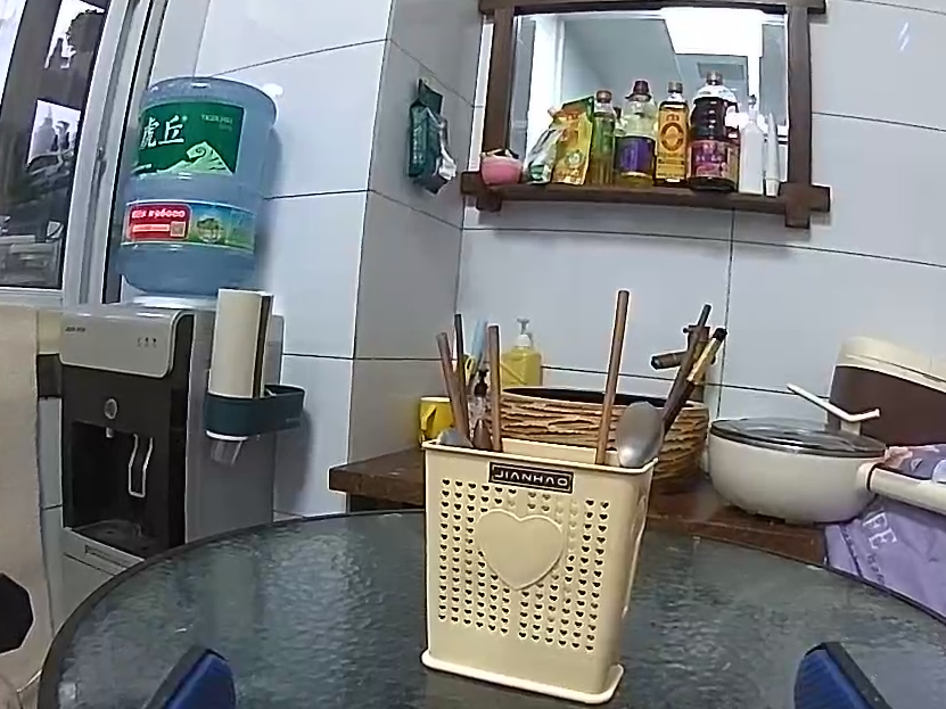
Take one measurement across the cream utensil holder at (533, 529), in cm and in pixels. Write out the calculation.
Physical size ≈ 13.5 cm
Edge pixels: (427, 550), (631, 582)
Size in the image = √((631 - 427)² + (582 - 550)²) = 206 px
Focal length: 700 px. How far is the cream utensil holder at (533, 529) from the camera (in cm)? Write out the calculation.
Depth = focal length · physical size / size in the image = 700 · 13.5 / 206 = 45.9 cm
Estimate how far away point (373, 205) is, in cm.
119.4
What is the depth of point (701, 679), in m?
0.48
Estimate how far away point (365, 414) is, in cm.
126.6
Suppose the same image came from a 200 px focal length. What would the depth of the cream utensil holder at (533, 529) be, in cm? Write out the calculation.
Depth = focal length · physical size / size in the image = 200 · 13.5 / 206 = 13.1 cm
